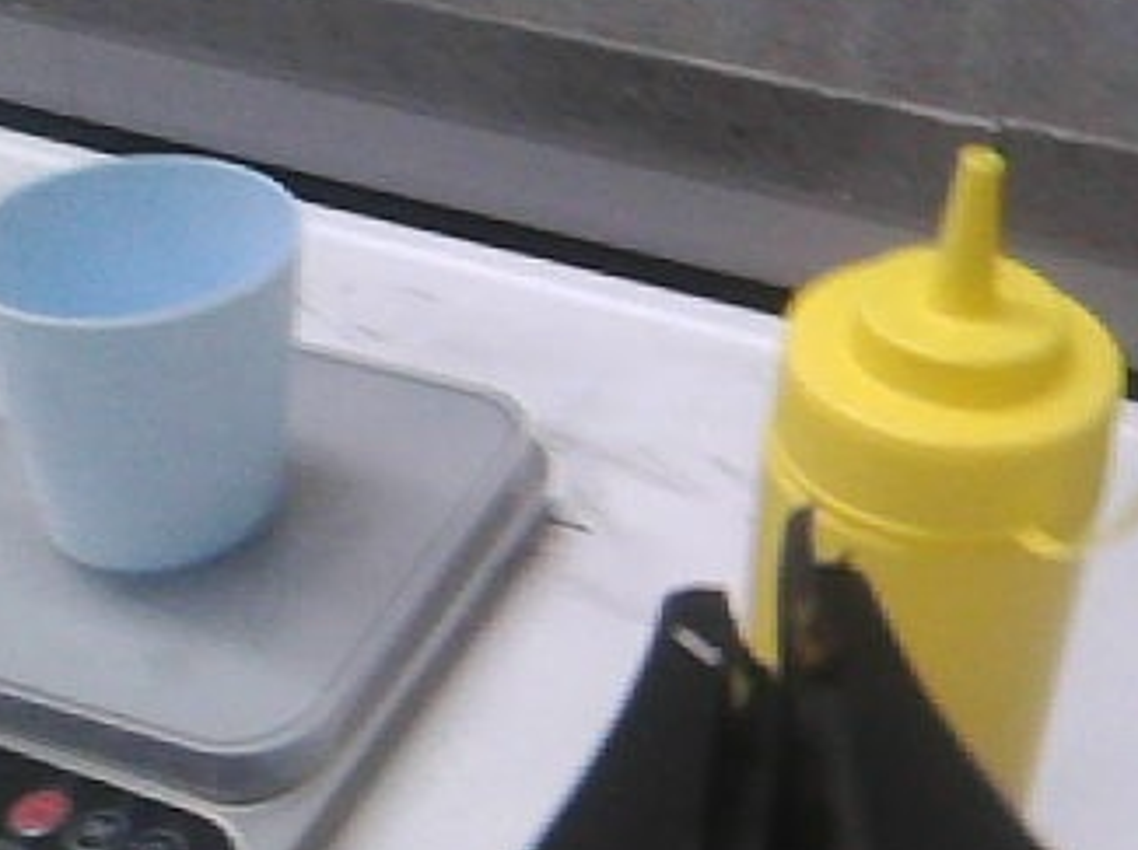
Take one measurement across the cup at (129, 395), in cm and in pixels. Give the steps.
Physical size ~ 9.7 cm
Edges: (129, 159), (129, 568)
Size in pixels = 568 - 159 = 409 px
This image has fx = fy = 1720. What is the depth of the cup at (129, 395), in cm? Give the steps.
Distance from the camera = focal length * physical size / size in pixels = 1720 * 9.7 / 409 = 40.8 cm
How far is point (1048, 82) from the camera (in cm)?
56.3
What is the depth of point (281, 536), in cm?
42.6
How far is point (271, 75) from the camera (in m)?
0.626
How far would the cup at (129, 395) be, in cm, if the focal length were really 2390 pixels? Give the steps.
Distance from the camera = focal length * physical size / size in pixels = 2390 * 9.7 / 409 = 56.7 cm
